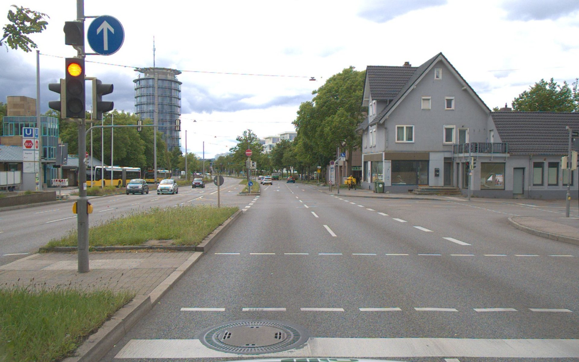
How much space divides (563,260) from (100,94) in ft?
29.6

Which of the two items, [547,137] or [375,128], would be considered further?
[375,128]

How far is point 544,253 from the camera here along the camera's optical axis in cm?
1035

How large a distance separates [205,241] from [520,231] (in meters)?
10.1

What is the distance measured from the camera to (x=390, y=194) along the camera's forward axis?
4085 centimetres

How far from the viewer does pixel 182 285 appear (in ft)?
22.9

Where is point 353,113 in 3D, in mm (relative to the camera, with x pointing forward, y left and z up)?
(59710, -7253, 7565)

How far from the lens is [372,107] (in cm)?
4932

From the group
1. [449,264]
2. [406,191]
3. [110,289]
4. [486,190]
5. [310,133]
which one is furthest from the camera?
[310,133]

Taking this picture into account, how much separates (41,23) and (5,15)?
0.23 m

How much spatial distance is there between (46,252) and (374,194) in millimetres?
34067

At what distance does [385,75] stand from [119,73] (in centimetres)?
4309

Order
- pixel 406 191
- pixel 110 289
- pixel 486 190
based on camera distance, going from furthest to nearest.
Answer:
pixel 406 191 → pixel 486 190 → pixel 110 289

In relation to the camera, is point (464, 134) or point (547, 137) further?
point (464, 134)

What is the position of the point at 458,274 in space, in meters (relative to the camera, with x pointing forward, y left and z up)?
(7.93, -2.67, -1.50)

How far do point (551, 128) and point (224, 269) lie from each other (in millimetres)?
41607

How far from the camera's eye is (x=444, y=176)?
145 ft

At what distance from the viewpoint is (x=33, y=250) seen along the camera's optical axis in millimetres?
10194

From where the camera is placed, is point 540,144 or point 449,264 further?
point 540,144

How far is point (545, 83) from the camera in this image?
167 feet

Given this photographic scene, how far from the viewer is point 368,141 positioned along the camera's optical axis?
51.3 m

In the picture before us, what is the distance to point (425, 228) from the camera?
50.1 ft

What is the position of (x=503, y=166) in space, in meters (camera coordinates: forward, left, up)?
(41.21, -17.70, 0.92)
